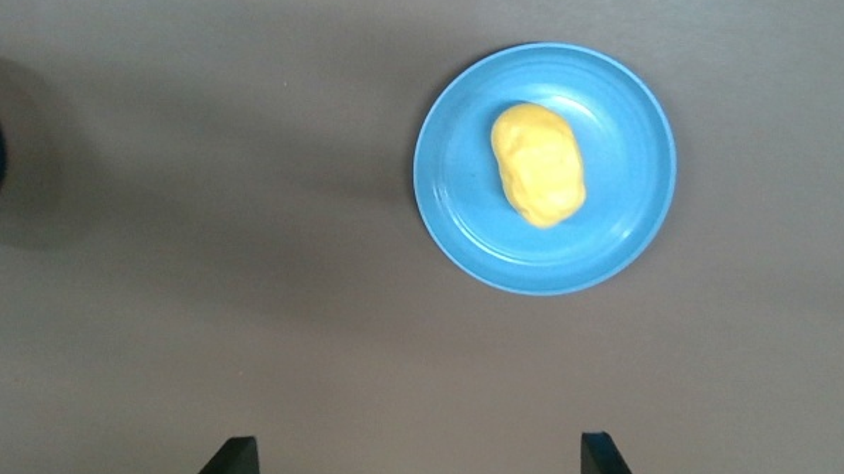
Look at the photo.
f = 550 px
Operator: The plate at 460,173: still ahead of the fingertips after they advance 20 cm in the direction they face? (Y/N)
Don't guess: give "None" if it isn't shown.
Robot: Y
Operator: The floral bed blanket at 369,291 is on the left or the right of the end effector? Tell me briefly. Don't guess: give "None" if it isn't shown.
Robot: None
